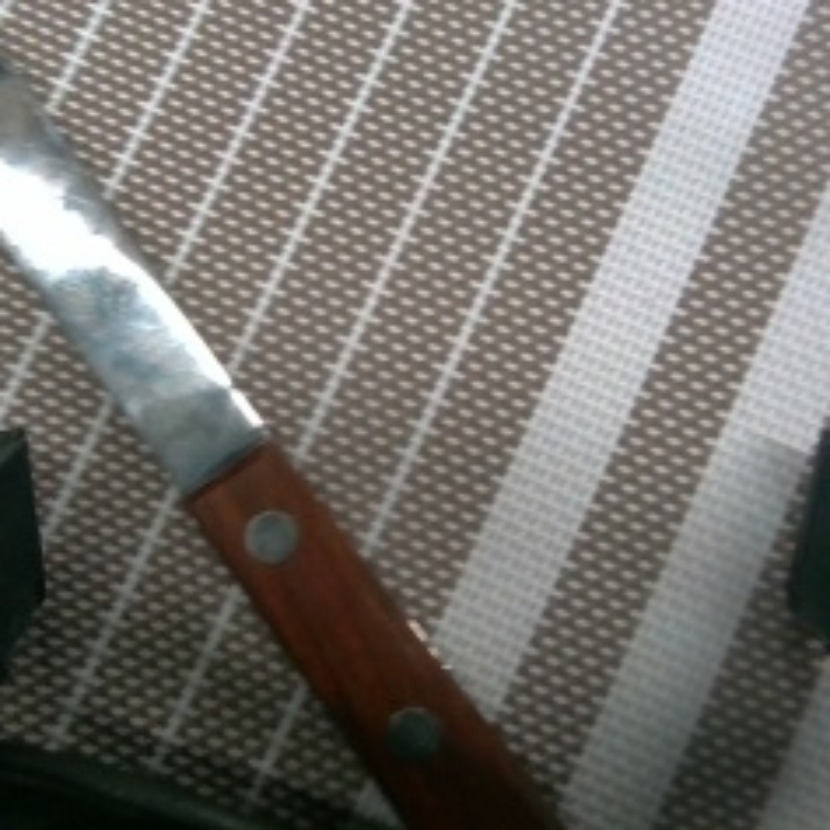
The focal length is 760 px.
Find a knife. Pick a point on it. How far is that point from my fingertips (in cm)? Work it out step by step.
Where the fingertips would meet: pixel (402, 453), depth ~ 11.2 cm
Knife: pixel (432, 751), depth ~ 9.0 cm
Ahead = object depth - fingertip depth = 9.0 - 11.2 = -2.2 cm
Right of the fingertips ~ 0.2 cm
Down from the fingertips ~ 3.4 cm
Distance = sqrt(ahead**2 + right**2 + down**2) = sqrt((-2.2)**2 + 0.2**2 + 3.4**2) = 4.1 cm
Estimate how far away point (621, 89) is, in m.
0.100
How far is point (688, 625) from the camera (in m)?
0.094
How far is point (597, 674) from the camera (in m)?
0.094
